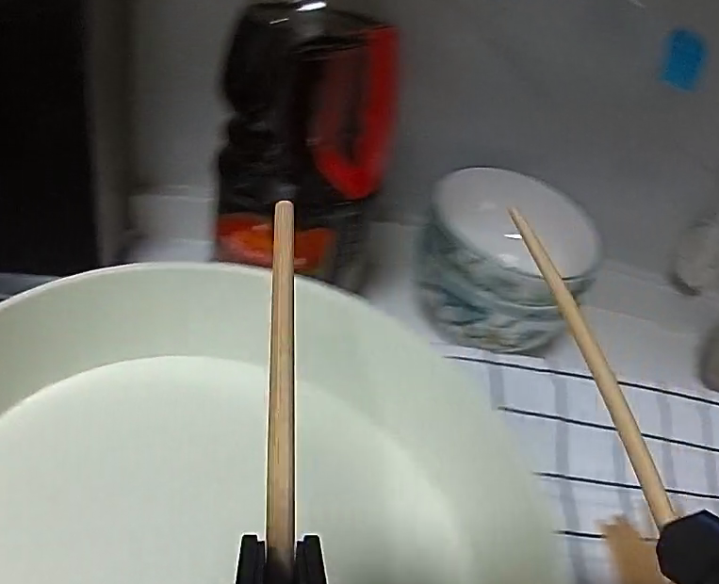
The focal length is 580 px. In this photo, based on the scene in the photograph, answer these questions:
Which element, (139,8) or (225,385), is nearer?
(225,385)

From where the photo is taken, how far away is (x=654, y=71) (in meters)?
0.376

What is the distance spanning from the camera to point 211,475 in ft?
0.839

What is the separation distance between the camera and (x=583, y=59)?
37.7 centimetres

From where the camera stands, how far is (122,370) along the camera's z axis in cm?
29.0

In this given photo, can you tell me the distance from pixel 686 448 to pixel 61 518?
0.411 metres

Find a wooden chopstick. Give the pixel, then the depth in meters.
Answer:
(282, 381), 0.155 meters

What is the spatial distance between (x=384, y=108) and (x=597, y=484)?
0.260 metres

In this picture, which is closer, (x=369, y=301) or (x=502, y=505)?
(x=502, y=505)

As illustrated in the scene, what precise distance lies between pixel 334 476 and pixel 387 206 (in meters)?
0.235

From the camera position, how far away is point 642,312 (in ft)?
1.655

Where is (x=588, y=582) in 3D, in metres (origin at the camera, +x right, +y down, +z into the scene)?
(0.136, 0.156, 0.280)

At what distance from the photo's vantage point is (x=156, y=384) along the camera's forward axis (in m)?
0.289

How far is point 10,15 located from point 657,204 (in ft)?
1.584

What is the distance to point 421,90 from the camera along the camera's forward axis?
393 mm

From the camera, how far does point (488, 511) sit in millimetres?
244

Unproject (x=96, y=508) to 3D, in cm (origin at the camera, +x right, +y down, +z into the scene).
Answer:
(-11.8, 9.5, 22.7)

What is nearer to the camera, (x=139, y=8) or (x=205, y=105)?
(x=139, y=8)

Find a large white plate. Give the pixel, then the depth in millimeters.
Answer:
[15, 457], 236 millimeters
